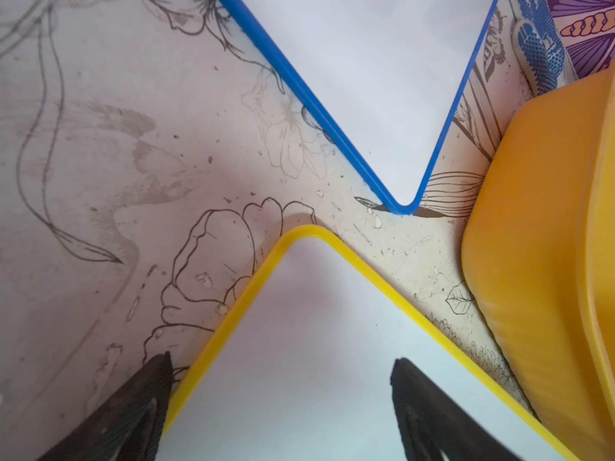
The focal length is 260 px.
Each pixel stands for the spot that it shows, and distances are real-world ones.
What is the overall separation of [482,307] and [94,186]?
251 mm

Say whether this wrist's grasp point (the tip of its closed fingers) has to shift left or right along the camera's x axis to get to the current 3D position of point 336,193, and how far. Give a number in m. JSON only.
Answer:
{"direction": "right", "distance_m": 0.024}

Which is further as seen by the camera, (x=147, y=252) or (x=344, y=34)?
(x=344, y=34)

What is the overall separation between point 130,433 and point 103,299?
0.124ft

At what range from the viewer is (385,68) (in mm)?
160

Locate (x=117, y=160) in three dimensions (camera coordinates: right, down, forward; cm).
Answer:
(-6.5, -2.2, 8.2)

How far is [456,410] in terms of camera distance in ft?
0.236

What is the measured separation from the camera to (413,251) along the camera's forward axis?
177 millimetres

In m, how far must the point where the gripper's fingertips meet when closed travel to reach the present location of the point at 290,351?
0.023

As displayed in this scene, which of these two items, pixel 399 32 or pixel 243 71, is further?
pixel 399 32

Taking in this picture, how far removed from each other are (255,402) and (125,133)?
0.110 m

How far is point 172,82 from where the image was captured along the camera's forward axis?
0.092 m

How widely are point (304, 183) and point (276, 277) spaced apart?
4.5 centimetres

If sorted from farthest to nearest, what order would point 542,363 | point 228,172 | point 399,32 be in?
point 542,363 → point 399,32 → point 228,172

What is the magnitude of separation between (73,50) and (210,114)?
45mm

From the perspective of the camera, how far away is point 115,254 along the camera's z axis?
0.081 meters

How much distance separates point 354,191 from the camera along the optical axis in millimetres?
146

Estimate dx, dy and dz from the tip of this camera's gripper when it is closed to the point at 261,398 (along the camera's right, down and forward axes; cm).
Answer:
(-1.1, 1.9, 1.4)

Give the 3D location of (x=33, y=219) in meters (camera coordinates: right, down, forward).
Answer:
(-0.082, -0.003, 0.069)

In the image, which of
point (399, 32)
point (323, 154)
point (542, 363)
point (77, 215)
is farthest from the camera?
point (542, 363)

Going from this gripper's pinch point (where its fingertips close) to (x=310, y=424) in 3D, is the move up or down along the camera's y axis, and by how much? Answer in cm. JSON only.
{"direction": "down", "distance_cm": 3.8}

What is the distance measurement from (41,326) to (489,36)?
358 millimetres

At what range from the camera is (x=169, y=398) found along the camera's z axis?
90 millimetres

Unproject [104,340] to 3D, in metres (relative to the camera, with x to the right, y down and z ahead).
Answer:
(-0.067, 0.034, 0.079)

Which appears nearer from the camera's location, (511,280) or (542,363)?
(511,280)

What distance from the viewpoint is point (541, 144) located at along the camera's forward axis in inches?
7.99

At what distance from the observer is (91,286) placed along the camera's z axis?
77 mm
